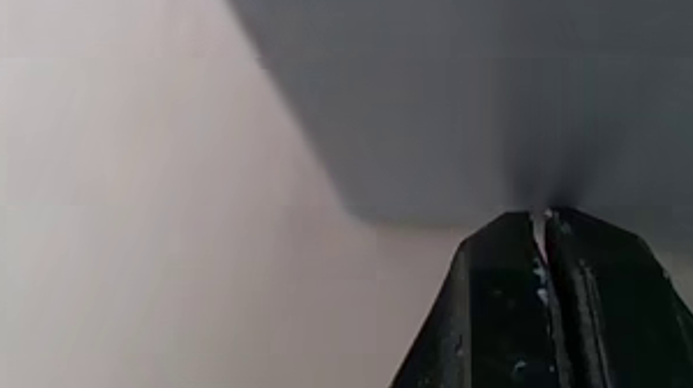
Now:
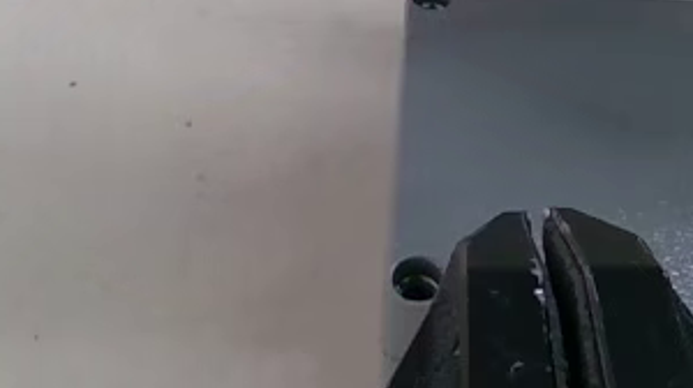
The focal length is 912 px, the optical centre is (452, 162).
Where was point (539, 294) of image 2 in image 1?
on the gripper
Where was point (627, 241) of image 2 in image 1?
on the gripper
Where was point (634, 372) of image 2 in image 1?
on the gripper
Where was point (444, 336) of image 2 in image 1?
on the gripper
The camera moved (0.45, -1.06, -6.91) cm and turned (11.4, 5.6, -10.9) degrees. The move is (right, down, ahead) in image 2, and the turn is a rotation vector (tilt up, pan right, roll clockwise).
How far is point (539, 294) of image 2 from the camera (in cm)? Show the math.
Same point in image 1: it moves with the camera, so can't triangulate
Estimated depth ~ 7.7 cm
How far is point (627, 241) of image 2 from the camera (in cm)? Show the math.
Same point in image 1: it moves with the camera, so can't triangulate
Estimated depth ~ 8.3 cm
